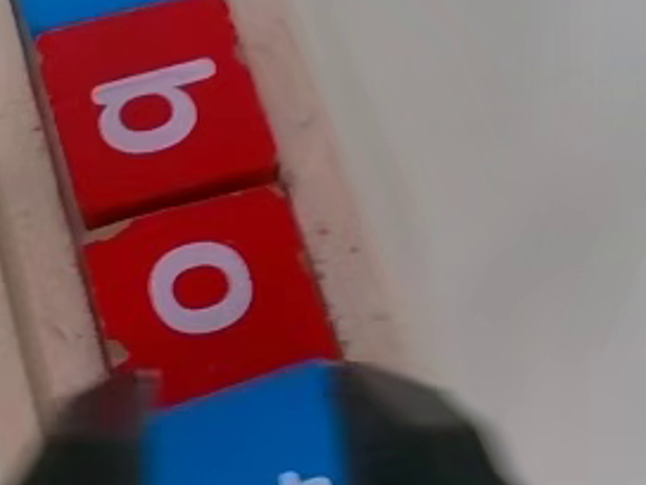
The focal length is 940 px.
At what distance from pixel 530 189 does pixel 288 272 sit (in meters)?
0.04

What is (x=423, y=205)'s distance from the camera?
153 mm

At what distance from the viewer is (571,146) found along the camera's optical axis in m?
0.17

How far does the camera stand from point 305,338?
0.14m

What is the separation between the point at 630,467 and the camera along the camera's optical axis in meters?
0.15

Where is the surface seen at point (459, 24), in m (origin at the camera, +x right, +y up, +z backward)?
(0.023, 0.037, -0.169)

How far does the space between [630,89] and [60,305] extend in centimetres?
10.4

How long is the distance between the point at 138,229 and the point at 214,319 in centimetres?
1.8

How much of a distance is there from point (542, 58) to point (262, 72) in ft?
0.17

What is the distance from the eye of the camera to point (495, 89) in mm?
166

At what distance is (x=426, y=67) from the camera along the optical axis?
16.4cm

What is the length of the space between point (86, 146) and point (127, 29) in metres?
0.02

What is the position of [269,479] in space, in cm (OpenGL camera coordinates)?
(-0.7, -3.0, -11.6)

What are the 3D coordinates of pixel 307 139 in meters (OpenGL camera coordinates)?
(-0.003, 0.016, -0.151)

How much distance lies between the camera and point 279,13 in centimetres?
16.0

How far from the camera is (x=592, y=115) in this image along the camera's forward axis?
168 millimetres

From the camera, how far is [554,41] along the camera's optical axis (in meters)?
0.17
